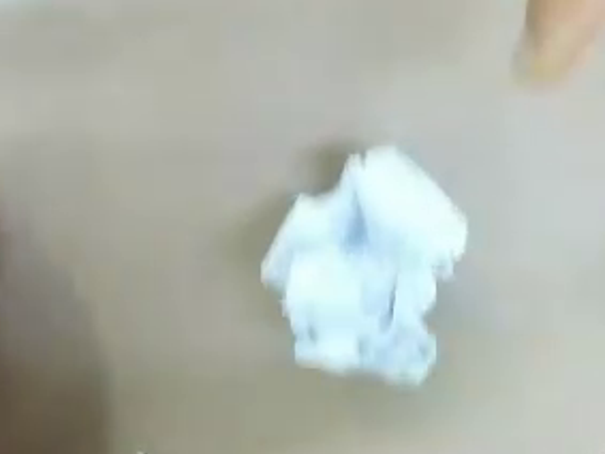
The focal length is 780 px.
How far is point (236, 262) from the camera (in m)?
0.215
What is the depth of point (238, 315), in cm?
21.7
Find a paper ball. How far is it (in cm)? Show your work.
Position in the image: (366, 290)
Edges: (333, 370), (392, 147)
Span in the image = √((392 - 333)² + (370 - 147)²) = 231 px
Real span ≈ 5.8 cm
Distance = focal length · real span / span in the image = 780 · 5.8 / 231 = 19.6 cm
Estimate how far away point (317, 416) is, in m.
0.225
